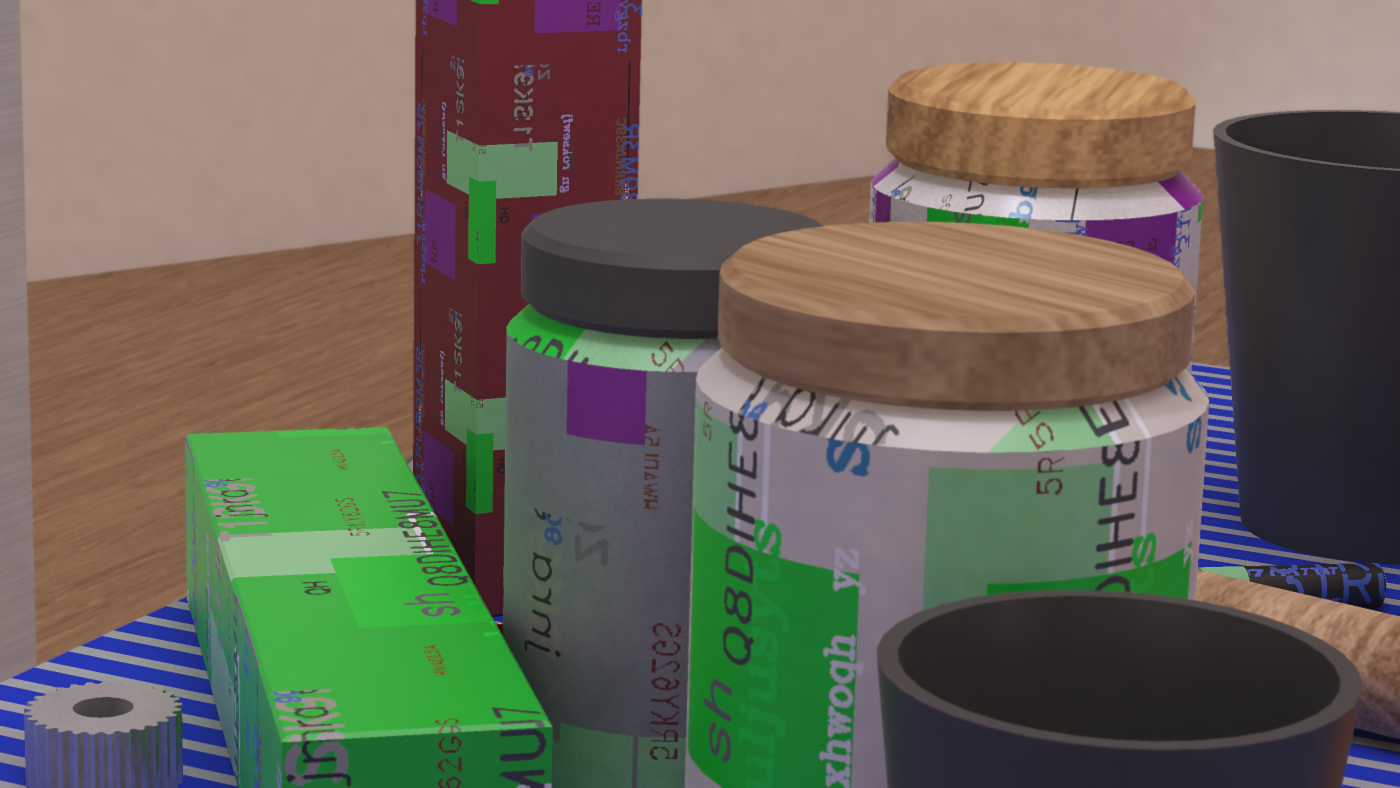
> The jar at [919, 465] further away than the box at [347, 622]?
no
> Point [18, 695] further away than point [165, 589]?
no
> Point [417, 458] further away than the gear at [104, 737]?
yes
> Point [591, 283] further away than point [484, 483]?
no
> Along the viewing direction, how far away is point [222, 679]?
25.4in
> Could you check if point [461, 528] is closer to the camera than 61in?
yes
